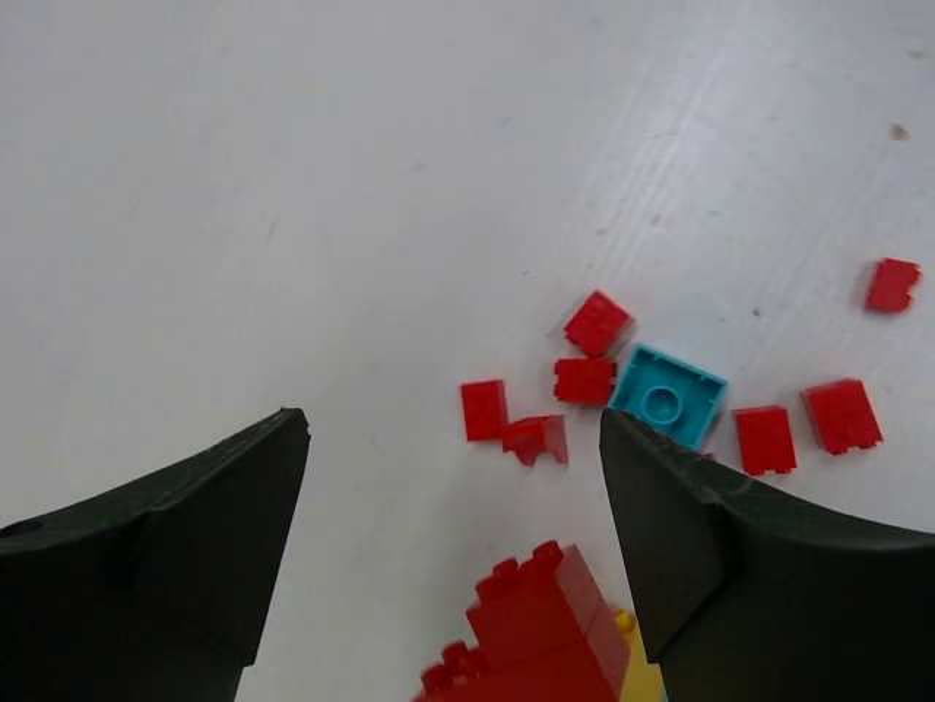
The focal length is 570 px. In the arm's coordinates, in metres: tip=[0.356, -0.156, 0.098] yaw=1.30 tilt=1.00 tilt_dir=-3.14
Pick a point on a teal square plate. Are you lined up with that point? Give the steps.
Teal square plate: at (669, 395)
Going straight down, the gripper lands at: (529, 411)
Gap right in the image ≈ 0.050 m
Gap up in the image ≈ 0.006 m
Image right, in the arm's axes = (cos(yaw), sin(yaw)) = (cos(1.30), sin(1.30)) = (0.267, 0.964)
Image up, in the arm's axes = (-sin(yaw), cos(yaw)) = (-0.964, 0.267)
Move = gap right · image right + gap up · image up = 0.050 · (0.267, 0.964) + 0.006 · (-0.964, 0.267) = (0.008, 0.050) m
Target = tip + move = (0.356, -0.156) + (0.008, 0.050) = (0.364, -0.106) m
Distance to move = √(0.008² + 0.050²) = 0.051 m
Lined up (within 0.02 m)? 0.051 ≥ 0.02, so no
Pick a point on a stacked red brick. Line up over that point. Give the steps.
Stacked red brick: at (548, 629)
Going straight down, the gripper lands at: (529, 411)
Gap right in the image ≈ 0.019 m
Gap up in the image ≈ -0.060 m
Image right, in the arm's axes = (cos(yaw), sin(yaw)) = (cos(1.30), sin(1.30)) = (0.267, 0.964)
Image up, in the arm's axes = (-sin(yaw), cos(yaw)) = (-0.964, 0.267)
Move = gap right · image right + gap up · image up = 0.019 · (0.267, 0.964) + (-0.060) · (-0.964, 0.267) = (0.063, 0.002) m
Target = tip + move = (0.356, -0.156) + (0.063, 0.002) = (0.419, -0.154) m
Distance to move = √(0.063² + 0.002²) = 0.063 m
Lined up to begin with (within 0.02 m)? 0.063 ≥ 0.02, so no
